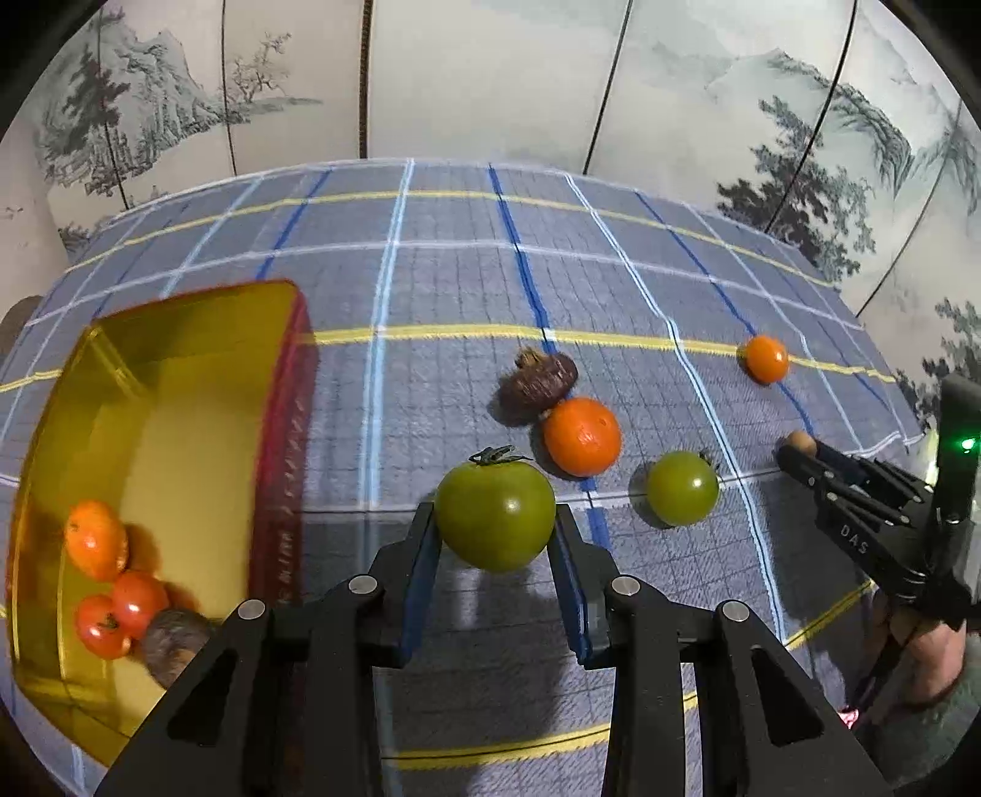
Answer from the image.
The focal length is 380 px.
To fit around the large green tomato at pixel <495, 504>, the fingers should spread 1.4 inches.
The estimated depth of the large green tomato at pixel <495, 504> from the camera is 4.1 inches.
